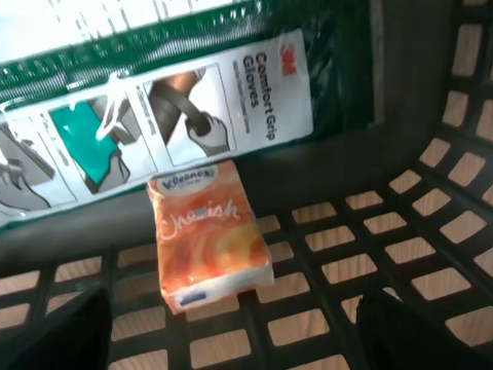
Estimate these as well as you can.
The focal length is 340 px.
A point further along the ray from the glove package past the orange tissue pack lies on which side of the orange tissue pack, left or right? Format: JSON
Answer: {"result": "right"}
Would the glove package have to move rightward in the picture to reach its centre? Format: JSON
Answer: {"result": "yes"}
